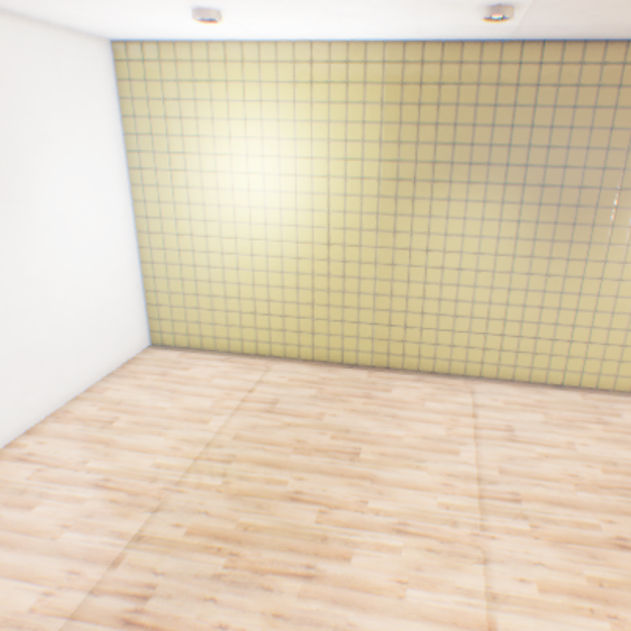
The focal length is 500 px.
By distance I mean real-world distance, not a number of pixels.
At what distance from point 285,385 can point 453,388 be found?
239 cm

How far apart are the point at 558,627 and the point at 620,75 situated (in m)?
5.77

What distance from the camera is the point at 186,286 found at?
7.98 meters

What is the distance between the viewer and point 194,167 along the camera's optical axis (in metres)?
7.30

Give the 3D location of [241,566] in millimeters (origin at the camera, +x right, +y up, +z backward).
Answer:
(-590, -2067, -4133)

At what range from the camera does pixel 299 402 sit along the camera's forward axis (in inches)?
261

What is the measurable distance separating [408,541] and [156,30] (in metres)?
6.21

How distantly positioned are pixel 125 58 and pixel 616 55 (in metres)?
6.19

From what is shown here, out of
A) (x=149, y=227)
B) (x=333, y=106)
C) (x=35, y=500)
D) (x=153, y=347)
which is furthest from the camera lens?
(x=153, y=347)

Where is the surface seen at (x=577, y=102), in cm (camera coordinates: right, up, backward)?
(315, 254, -578)

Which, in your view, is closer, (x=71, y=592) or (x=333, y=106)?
(x=71, y=592)

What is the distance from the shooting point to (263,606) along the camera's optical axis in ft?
12.4

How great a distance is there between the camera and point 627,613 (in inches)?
140

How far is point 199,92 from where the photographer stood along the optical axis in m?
6.94

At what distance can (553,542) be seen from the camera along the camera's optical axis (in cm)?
422

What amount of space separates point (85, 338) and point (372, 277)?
156 inches

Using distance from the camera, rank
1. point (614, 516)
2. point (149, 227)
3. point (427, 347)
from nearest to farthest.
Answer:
point (614, 516) → point (427, 347) → point (149, 227)

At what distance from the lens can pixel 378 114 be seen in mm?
6419

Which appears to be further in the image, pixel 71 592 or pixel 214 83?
pixel 214 83

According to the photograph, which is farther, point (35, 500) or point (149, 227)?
point (149, 227)

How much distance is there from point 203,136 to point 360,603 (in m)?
6.04

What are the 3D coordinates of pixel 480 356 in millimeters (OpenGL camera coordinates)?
(2437, -617, -7121)

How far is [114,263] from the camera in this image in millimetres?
7424
